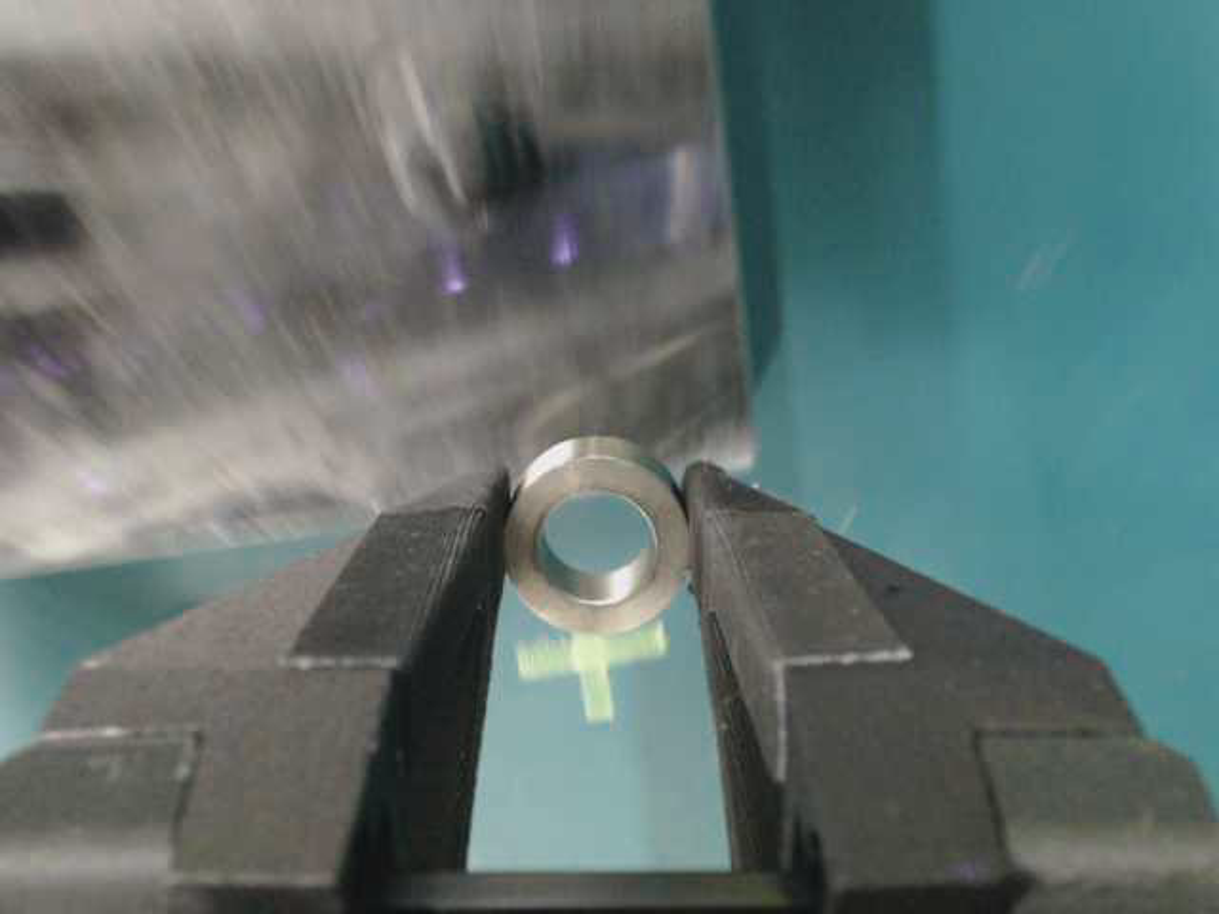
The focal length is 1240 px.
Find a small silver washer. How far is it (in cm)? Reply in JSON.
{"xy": [623, 598], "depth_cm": 16.6}
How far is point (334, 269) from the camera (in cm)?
18.5
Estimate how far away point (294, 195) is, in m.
0.182
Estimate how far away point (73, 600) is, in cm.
22.3
